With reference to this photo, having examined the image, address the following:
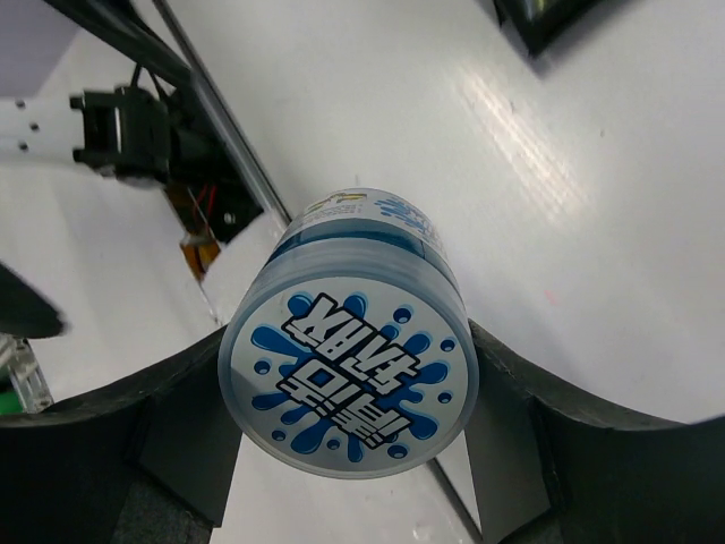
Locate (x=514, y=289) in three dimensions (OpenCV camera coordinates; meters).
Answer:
(0.125, 0.018, 0.391)

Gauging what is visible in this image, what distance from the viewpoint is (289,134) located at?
19.01 inches

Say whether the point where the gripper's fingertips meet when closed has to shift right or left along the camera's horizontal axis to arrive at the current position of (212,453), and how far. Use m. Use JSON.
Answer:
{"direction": "left", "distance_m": 0.032}

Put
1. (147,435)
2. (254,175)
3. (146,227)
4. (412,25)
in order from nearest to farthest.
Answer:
1. (147,435)
2. (412,25)
3. (254,175)
4. (146,227)

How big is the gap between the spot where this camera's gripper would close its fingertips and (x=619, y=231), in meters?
0.295

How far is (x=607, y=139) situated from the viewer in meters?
0.357

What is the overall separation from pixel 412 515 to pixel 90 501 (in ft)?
1.425

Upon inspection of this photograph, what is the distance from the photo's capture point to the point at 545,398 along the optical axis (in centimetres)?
8.1

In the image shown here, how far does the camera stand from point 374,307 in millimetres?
101

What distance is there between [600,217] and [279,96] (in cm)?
34.8

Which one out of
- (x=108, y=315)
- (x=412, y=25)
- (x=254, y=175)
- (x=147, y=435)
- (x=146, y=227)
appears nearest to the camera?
(x=147, y=435)

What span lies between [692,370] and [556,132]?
0.710 ft

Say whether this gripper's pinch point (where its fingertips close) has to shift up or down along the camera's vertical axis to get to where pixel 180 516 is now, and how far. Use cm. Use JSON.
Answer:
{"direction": "down", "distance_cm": 3.0}

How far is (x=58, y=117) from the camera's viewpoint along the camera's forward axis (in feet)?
1.220

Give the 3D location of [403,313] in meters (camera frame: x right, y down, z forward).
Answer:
(0.007, 0.010, 0.101)

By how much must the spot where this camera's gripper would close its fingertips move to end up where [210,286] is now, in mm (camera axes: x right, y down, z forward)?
(-189, 2, 385)

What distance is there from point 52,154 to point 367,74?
0.293 metres

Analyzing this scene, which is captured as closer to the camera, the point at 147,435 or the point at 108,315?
the point at 147,435

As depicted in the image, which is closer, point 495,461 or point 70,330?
point 495,461

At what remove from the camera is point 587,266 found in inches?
14.44

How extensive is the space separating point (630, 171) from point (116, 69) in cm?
62.4

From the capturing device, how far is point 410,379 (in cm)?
10.9

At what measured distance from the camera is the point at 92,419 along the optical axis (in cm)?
6.5

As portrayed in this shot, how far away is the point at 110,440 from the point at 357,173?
40.6cm

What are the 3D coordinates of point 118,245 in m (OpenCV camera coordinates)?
(-0.346, -0.032, 0.602)

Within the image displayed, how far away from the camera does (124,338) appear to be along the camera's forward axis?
606 mm
